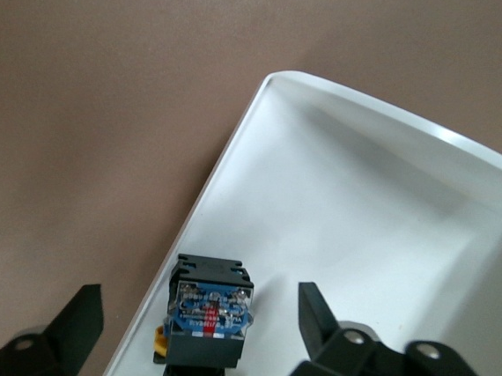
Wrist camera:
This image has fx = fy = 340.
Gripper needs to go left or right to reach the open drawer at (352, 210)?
Right.
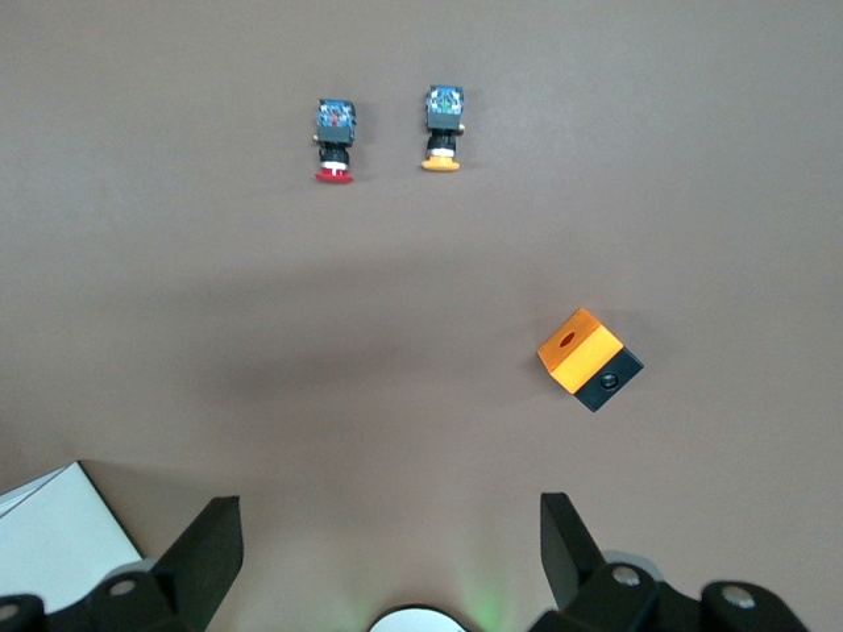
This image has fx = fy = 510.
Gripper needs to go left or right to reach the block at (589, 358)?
Right.
